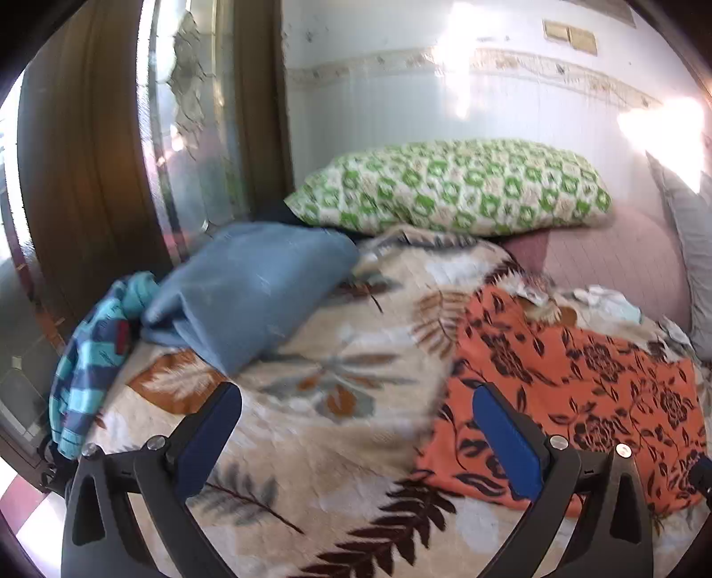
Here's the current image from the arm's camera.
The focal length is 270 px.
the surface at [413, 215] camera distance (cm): 49
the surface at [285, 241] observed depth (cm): 45
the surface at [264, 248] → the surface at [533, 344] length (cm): 43
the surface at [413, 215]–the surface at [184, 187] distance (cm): 71
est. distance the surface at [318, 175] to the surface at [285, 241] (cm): 19
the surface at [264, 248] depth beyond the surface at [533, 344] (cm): 14
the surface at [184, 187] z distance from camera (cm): 69
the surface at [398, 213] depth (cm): 50
